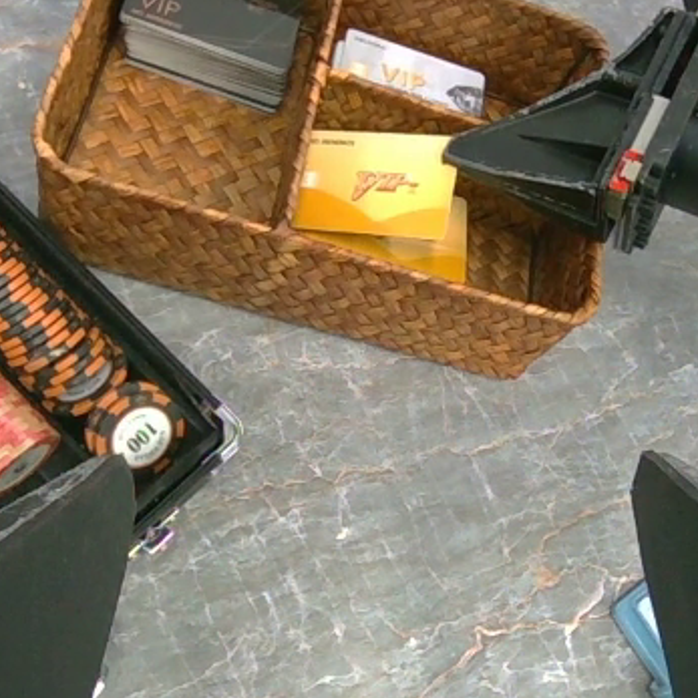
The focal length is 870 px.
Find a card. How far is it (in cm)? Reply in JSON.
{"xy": [377, 173], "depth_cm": 42.4}
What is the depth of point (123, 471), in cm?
14.5
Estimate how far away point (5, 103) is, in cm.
43.2
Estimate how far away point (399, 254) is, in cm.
44.5
